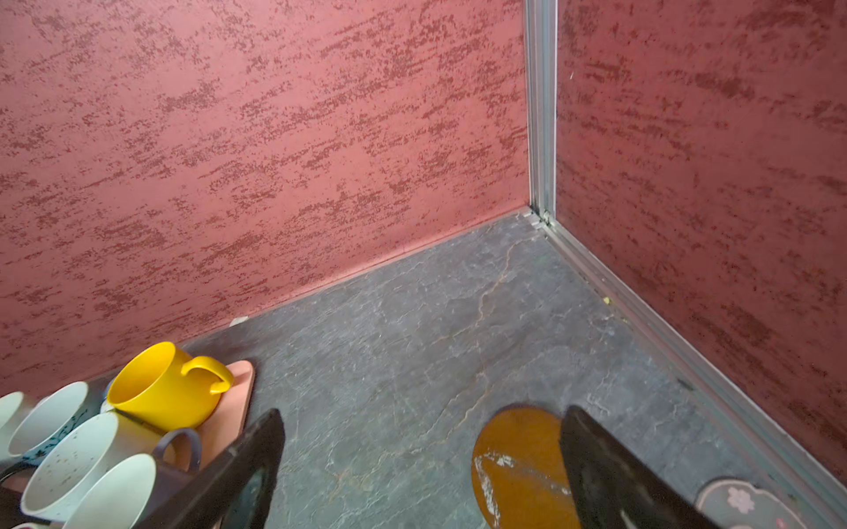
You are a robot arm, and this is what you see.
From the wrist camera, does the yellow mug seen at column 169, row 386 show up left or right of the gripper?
Confirmed: left.
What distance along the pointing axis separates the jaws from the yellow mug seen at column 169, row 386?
19.9cm in the pointing direction.
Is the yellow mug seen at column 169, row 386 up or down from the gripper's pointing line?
Move down.
